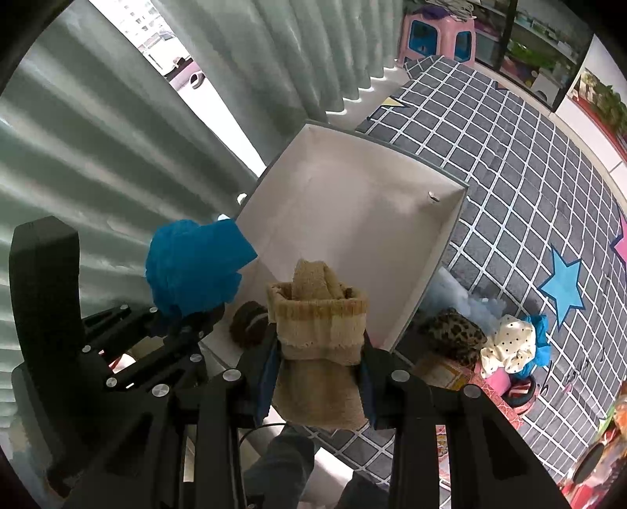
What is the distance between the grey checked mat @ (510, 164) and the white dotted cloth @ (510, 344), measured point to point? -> 0.295 metres
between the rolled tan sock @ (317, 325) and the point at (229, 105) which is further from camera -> The point at (229, 105)
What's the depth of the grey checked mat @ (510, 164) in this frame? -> 0.277 metres
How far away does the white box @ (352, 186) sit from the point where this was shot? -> 0.323 metres
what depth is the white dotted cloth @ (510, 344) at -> 0.180 metres
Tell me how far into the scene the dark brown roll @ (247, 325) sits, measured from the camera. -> 0.267 metres
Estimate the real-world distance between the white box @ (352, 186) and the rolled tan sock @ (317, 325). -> 0.272 metres
